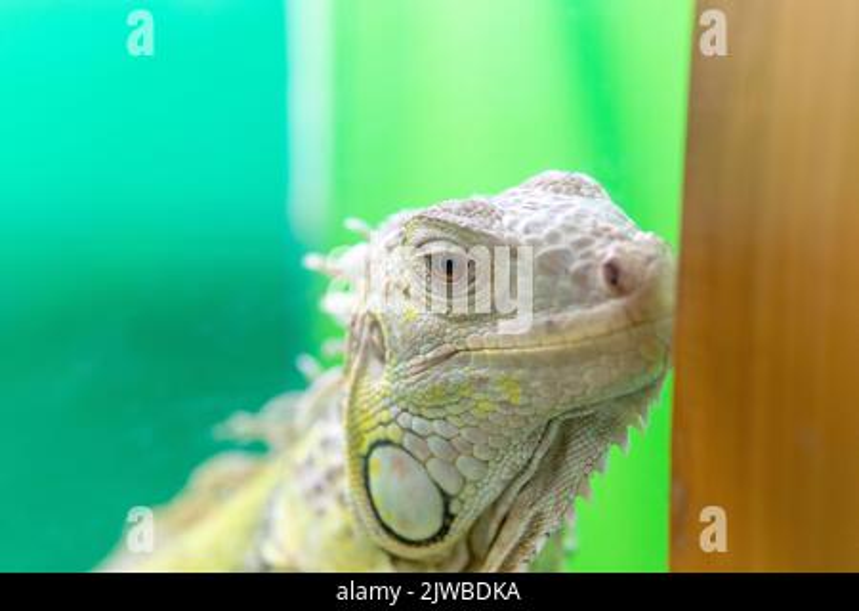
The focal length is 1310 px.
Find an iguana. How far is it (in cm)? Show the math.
Pixel: (445, 398)
Opposite edges: (117, 569), (655, 237)
Size in the image = √((655 - 117)² + (569 - 237)²) = 632 px
Physical size ≈ 13.5 cm
Distance = focal length · physical size / size in the image = 1310 · 13.5 / 632 = 28.0 cm
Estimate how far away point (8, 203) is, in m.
0.326
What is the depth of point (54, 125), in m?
0.318
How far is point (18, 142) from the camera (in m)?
0.317
